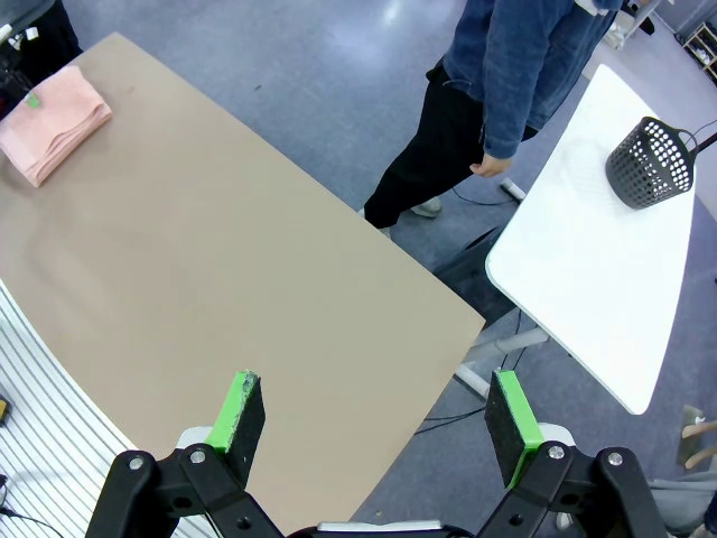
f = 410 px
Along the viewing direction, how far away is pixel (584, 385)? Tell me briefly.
The estimated depth of pixel (584, 385) from the camera is 1752 mm.

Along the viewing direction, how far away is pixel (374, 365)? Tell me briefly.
The estimated depth of pixel (374, 365) from the camera is 705 mm.

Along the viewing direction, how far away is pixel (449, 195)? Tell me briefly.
The estimated depth of pixel (449, 195) from the camera is 1932 mm.

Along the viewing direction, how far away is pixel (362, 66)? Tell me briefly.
The estimated depth of pixel (362, 66) from the camera is 2061 mm.

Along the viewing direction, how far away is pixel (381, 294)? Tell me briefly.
The estimated depth of pixel (381, 294) from the camera is 748 mm.

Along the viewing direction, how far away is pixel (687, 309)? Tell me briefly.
The estimated depth of pixel (687, 309) from the camera is 2072 mm.

